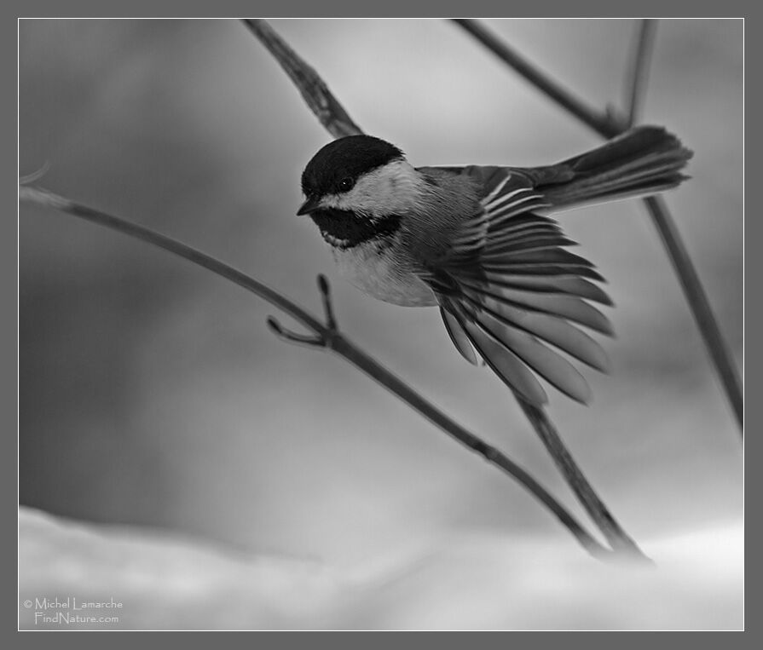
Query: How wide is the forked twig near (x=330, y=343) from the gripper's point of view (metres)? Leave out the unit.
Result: 0.007
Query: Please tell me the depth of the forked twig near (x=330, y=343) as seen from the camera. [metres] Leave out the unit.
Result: 0.501
